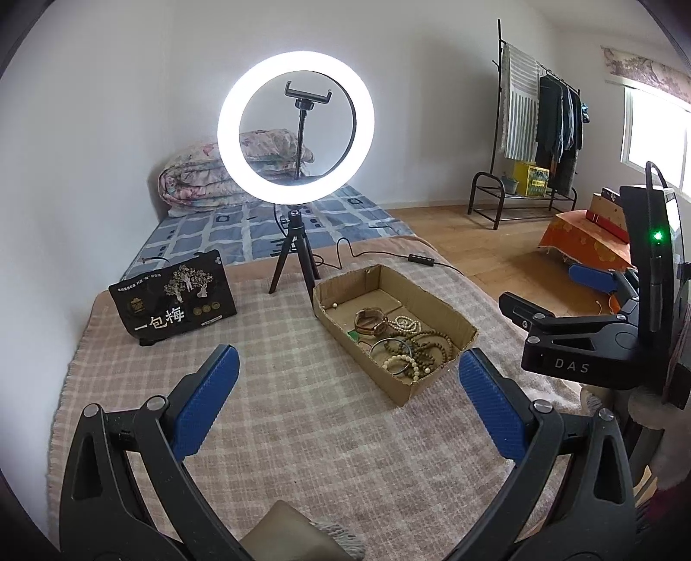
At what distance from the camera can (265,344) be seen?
44.1 cm

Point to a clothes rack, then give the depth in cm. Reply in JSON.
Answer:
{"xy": [540, 130], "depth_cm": 153.7}

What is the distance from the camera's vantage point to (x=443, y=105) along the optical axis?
165.1 centimetres

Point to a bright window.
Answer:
(652, 130)

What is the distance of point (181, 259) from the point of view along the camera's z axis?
72.3 centimetres

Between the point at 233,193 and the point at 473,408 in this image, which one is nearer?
the point at 473,408

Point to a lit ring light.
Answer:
[296,127]

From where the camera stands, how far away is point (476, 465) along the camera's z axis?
248 millimetres

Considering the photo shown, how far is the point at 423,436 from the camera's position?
0.296 metres

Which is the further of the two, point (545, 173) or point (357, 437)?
point (545, 173)

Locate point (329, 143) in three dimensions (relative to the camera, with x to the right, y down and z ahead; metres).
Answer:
(-0.109, -0.847, 1.613)

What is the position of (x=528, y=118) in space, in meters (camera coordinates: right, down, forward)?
(1.444, -1.217, 1.478)

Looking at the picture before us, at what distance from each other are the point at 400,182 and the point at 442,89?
850 millimetres

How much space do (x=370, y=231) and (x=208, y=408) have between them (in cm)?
82.5

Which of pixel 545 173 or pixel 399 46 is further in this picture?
pixel 545 173

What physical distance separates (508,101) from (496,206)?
1033mm

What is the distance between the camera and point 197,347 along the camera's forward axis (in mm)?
419

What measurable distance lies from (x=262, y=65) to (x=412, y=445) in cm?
54.1

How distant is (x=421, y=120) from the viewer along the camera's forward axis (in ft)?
5.526

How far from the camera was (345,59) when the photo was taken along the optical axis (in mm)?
1312
